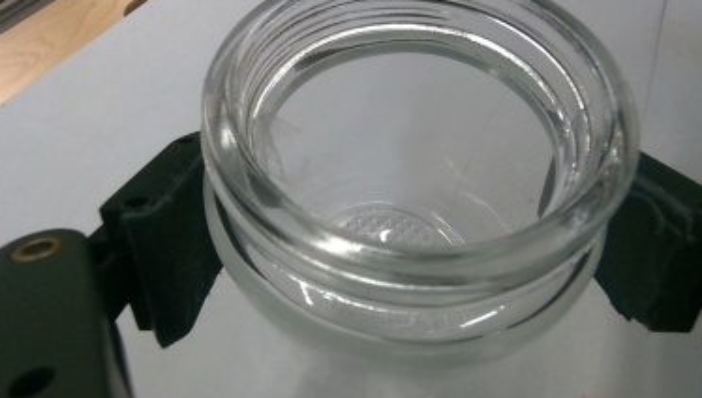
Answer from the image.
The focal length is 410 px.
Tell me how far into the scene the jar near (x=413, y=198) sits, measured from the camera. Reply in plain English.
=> About 17.8 cm from the camera.
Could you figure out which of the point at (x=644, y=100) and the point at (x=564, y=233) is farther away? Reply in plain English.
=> I think the point at (x=644, y=100).
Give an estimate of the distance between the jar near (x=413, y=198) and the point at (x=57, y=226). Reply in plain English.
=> 19.9 cm
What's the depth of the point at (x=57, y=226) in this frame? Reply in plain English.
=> About 23.3 cm.
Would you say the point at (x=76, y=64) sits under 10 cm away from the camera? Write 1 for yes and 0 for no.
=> 0
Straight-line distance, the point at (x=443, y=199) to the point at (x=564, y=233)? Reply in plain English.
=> It comes to 11.1 cm.
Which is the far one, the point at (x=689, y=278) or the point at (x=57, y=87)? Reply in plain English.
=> Looks like the point at (x=57, y=87).
